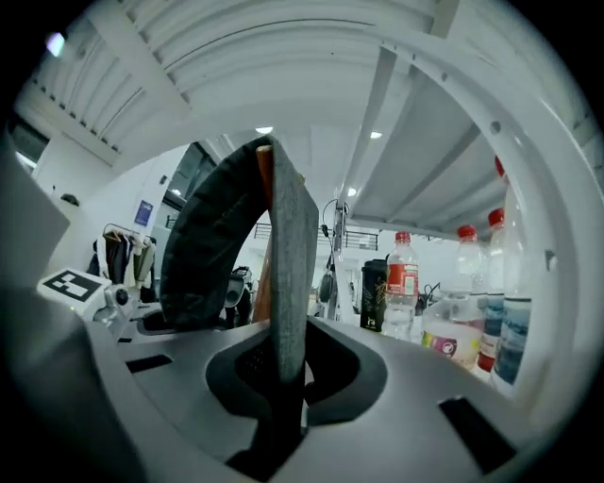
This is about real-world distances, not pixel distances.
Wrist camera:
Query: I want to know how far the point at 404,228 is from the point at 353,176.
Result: 37.5 centimeters
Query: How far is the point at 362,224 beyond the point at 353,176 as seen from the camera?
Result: 14.6 centimeters
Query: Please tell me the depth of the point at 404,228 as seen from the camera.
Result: 57.5 centimeters
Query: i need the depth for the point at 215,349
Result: 5.2 centimeters
